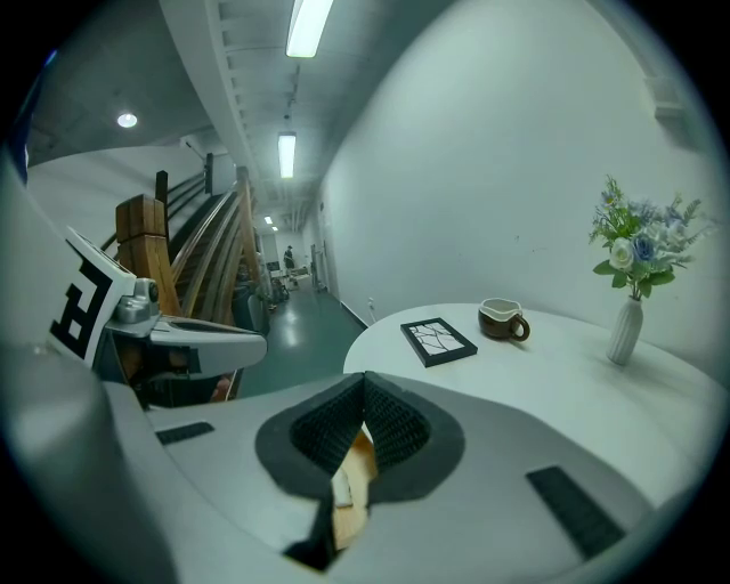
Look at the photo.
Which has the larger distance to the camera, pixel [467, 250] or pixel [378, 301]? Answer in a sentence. In terms of distance to the camera, between pixel [467, 250] and pixel [378, 301] the larger belongs to pixel [378, 301].
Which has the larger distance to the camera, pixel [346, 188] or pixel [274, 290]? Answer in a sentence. In terms of distance to the camera, between pixel [346, 188] and pixel [274, 290] the larger belongs to pixel [274, 290].
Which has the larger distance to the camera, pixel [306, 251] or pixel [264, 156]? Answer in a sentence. In terms of distance to the camera, between pixel [306, 251] and pixel [264, 156] the larger belongs to pixel [306, 251].
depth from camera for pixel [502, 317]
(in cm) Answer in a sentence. Pixel [502, 317] is at a depth of 30 centimeters.
